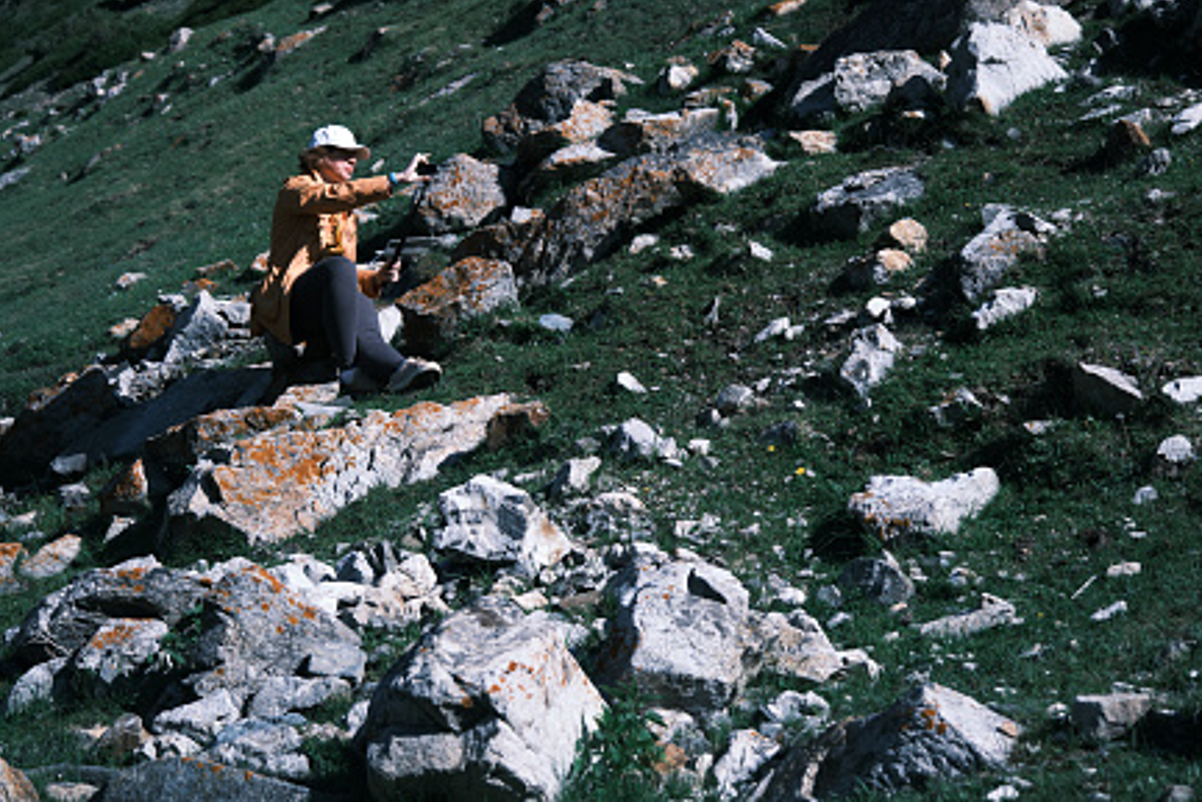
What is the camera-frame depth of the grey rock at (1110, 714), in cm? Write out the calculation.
Edge pixels: (1069, 707), (1151, 707)
True span across the view ≈ 31.3 cm
Apparent span = 1151 - 1069 = 82 px
Focal length ≈ 1090 px
Distance = focal length × true span / apparent span = 1090 × 31.3 / 82 = 416.1 cm
